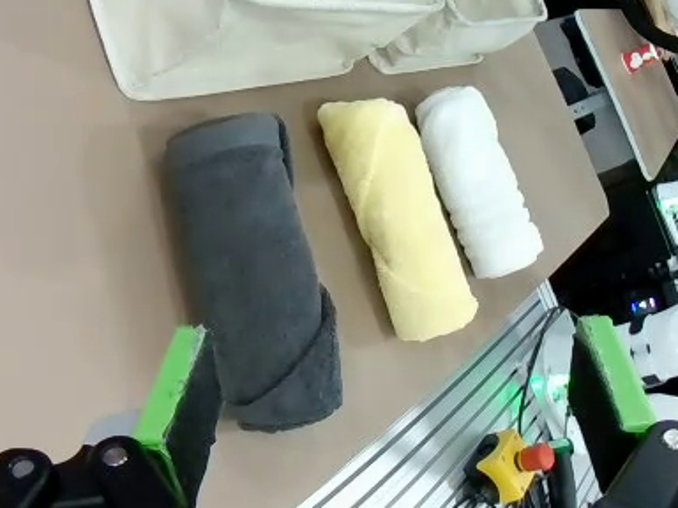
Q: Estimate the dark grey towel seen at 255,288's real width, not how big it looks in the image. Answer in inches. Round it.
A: It measures about 3 inches.
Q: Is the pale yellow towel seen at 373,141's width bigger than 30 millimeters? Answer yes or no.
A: Yes.
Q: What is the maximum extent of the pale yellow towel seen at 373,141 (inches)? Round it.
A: I'd put the pale yellow towel seen at 373,141 at 8 inches.
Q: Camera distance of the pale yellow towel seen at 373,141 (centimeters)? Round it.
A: I'd estimate 55 centimeters.
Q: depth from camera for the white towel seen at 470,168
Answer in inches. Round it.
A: I'd estimate 26 inches.
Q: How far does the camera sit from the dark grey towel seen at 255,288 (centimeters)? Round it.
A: I'd estimate 38 centimeters.
